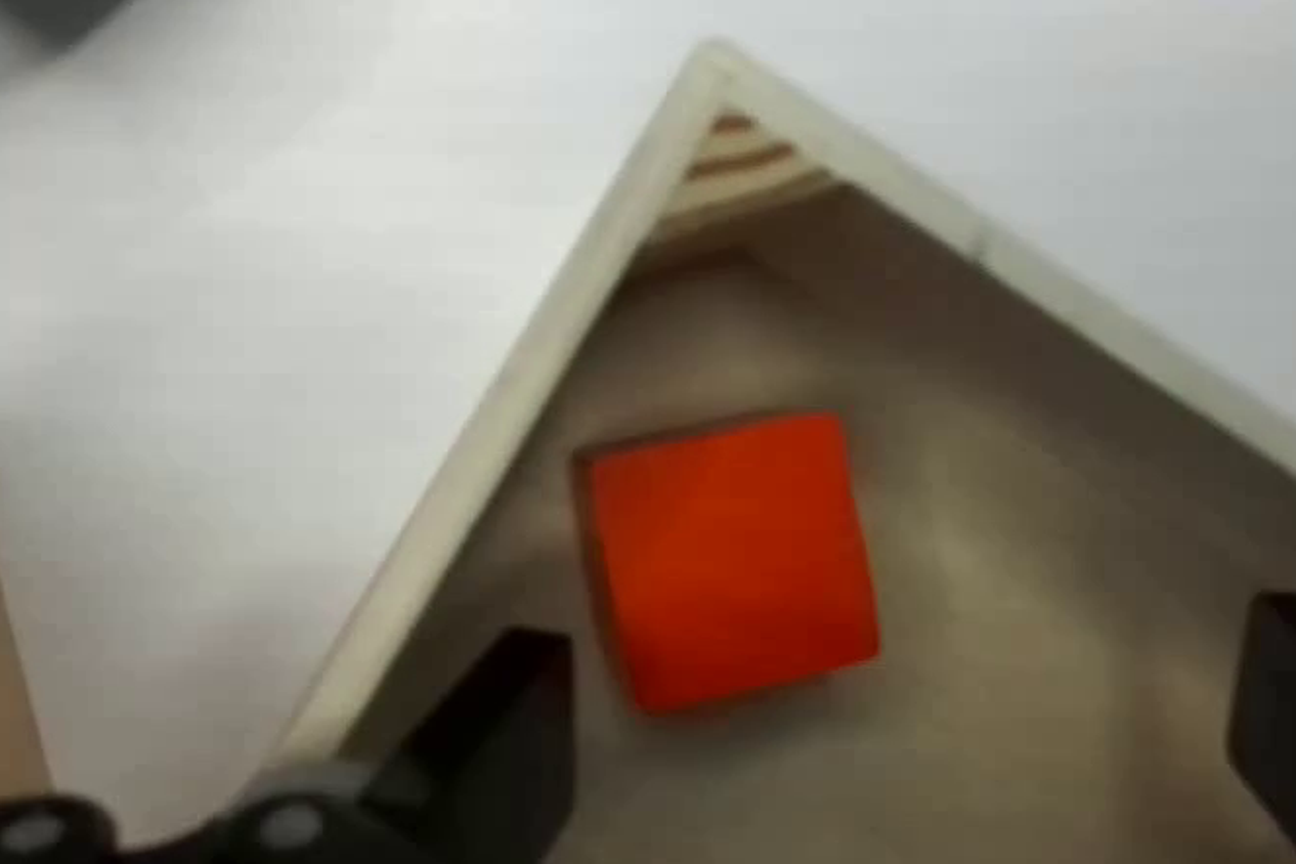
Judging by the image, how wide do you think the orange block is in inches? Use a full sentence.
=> The real width of the orange block is roughly 1.4 in.
